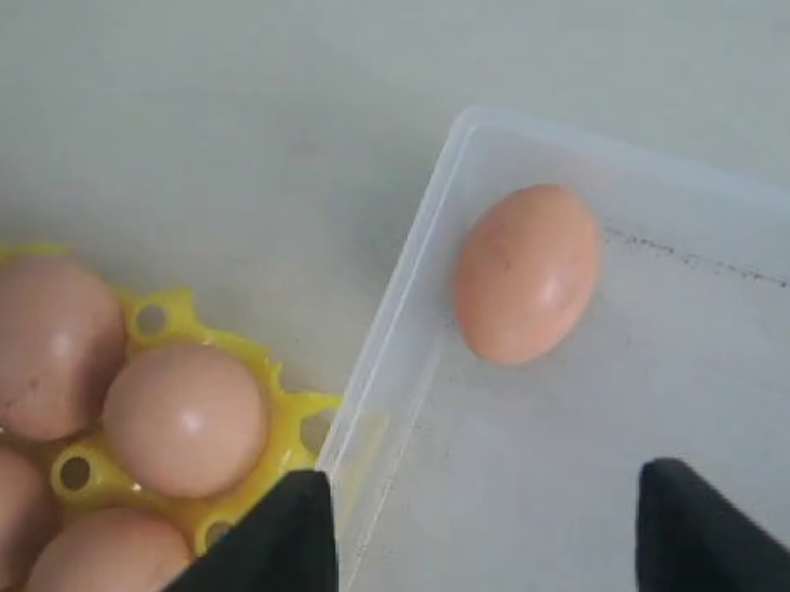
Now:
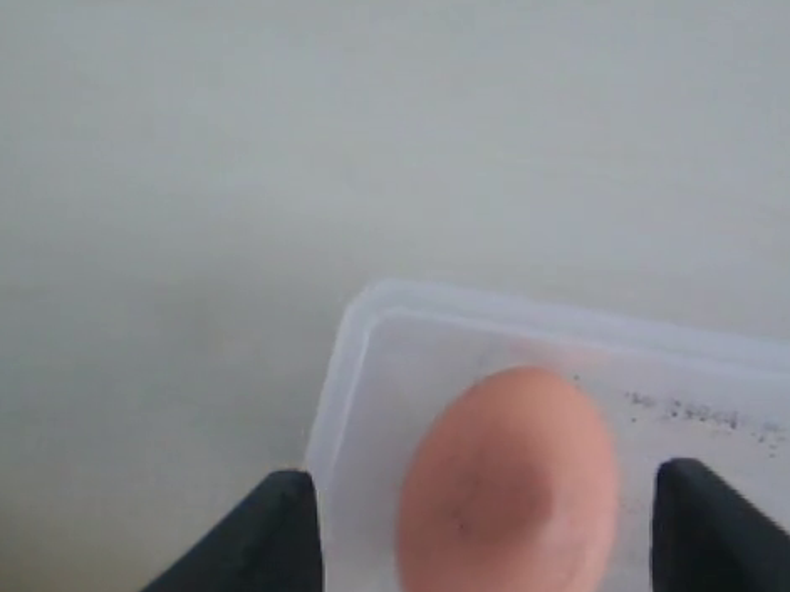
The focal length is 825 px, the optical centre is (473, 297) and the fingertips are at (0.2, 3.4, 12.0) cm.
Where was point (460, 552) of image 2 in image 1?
[498, 280]
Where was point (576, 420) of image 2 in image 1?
[583, 213]
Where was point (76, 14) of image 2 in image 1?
out of view
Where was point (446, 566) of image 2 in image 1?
[488, 288]
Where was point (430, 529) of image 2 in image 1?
[480, 266]
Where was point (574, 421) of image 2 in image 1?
[582, 214]
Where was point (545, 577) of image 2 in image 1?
[548, 303]
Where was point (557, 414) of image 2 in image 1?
[570, 213]
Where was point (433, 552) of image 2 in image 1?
[480, 280]
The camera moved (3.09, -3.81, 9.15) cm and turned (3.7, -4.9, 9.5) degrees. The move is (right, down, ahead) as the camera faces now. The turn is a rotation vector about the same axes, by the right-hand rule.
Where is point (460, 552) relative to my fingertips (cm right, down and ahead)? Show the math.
In image 1: (498, 280)
Lens distortion: small
With the camera's turn undone = (498, 280) rotated by (-3.7, 4.9, -9.5) degrees = (570, 323)
Shift in y = 323 − 552 = -229 px
Pixels from centre = 323 − 297 = 26 px
Depth = (focal length × move down − pixels from centre × move ahead) / shift = (825 × (-3.81) − 26 × 9.15) / (-229) = (-3143.25 − 237.9) / (-229) = -3381.15 / (-229) = 14.8 cm
Right of the camera = (x − centre x) × depth / focal length = (460 − 473) × 14.8 / 825 = -0.2 cm
Down from the camera = (y − centre y) × depth / focal length = (552 − 297) × 14.8 / 825 = 4.6 cm
From the fingertips = (right, down, depth) − fingertips = (-0.2, 4.6, 14.8) − (0.2, 3.4, 12.0) = (-0.4, 1.2, 2.8) cm
Would closing now pinch that exact spot? no
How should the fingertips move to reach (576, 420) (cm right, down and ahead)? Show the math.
In image 1: (583, 213)
Lens distortion: small
With the camera's turn undone = (583, 213) rotated by (-3.7, 4.9, -9.5) degrees = (644, 243)
Shift in y = 243 − 420 = -177 px
Pixels from centre = 243 − 297 = -54 px
Depth = (focal length × move down − pixels from centre × move ahead) / shift = (825 × (-3.81) − (-54) × 9.15) / (-177) = (-3143.25 − (-494.1)) / (-177) = -2649.15 / (-177) = 15.0 cm
Right of the camera = (x − centre x) × depth / focal length = (576 − 473) × 15.0 / 825 = 1.9 cm
Down from the camera = (y − centre y) × depth / focal length = (420 − 297) × 15.0 / 825 = 2.2 cm
From the fingertips = (right, down, depth) − fingertips = (1.9, 2.2, 15.0) − (0.2, 3.4, 12.0) = (1.7, -1.2, 3.0) cm
Would closing now pinch that exact spot? no
